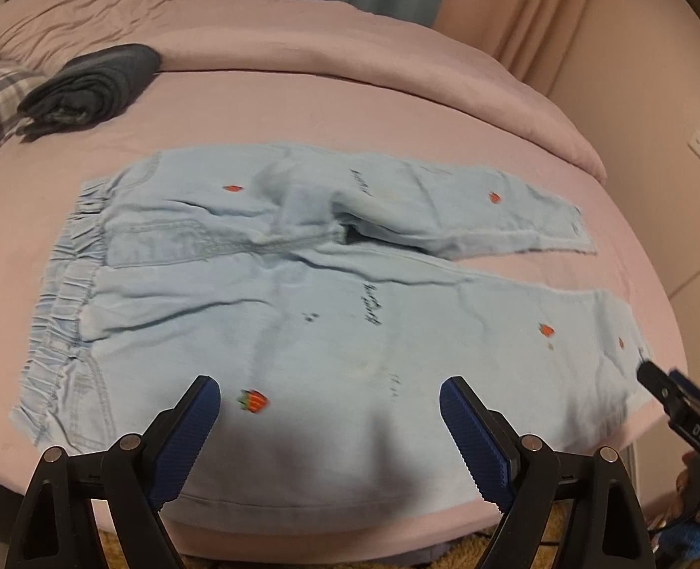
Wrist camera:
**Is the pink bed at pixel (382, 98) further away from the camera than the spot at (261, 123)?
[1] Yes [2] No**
1

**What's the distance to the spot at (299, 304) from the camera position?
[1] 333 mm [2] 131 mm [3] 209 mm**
3

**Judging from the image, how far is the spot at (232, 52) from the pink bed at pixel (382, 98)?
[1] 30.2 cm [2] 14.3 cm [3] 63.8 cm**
1

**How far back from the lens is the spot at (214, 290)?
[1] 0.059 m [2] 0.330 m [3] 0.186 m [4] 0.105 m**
3

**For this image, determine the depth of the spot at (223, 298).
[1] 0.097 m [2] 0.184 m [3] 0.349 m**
2

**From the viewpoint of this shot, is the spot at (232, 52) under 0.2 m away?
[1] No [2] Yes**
1

